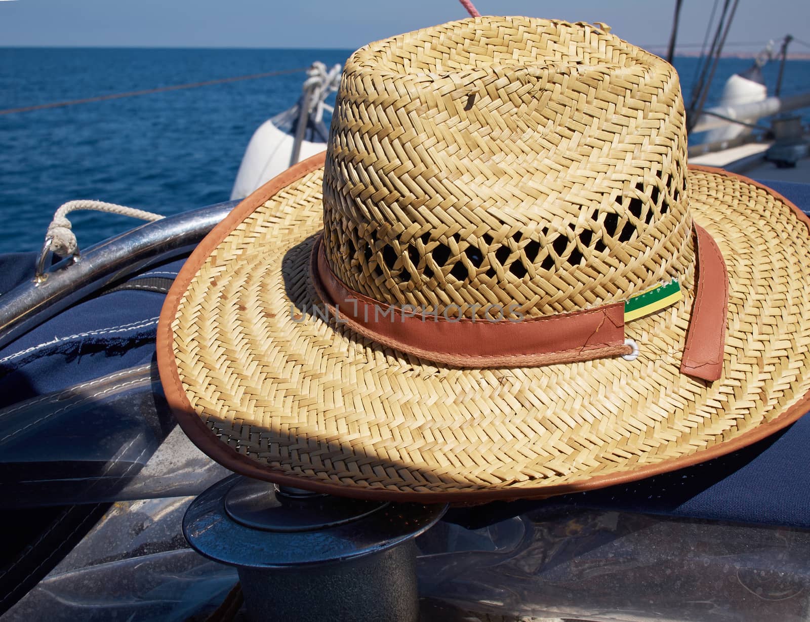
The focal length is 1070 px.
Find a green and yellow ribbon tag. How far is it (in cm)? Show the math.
Pixel: (652, 300)
Edges: (624, 313), (680, 287)
Size in pixels = sqrt((680 - 624)^2 + (313 - 287)^2) = 62 px
Physical size: about 3.0 cm
Depth = focal length * physical size / size in pixels = 1070 * 3.0 / 62 = 51.8 cm
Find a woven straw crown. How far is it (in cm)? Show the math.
Pixel: (508, 169)
Edges: (326, 172), (683, 166)
Size in pixels = sqrt((683 - 326)^2 + (172 - 166)^2) = 357 px
Physical size: about 17.0 cm
Depth = focal length * physical size / size in pixels = 1070 * 17.0 / 357 = 51.0 cm
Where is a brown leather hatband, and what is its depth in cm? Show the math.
Pixel: (527, 331)
Edges: (326, 312), (725, 325)
Size in pixels = sqrt((725 - 326)^2 + (325 - 312)^2) = 399 px
Physical size: about 19.6 cm
Depth = focal length * physical size / size in pixels = 1070 * 19.6 / 399 = 52.6 cm
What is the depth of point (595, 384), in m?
0.522
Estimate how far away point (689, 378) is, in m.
0.528
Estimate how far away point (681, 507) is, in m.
0.547
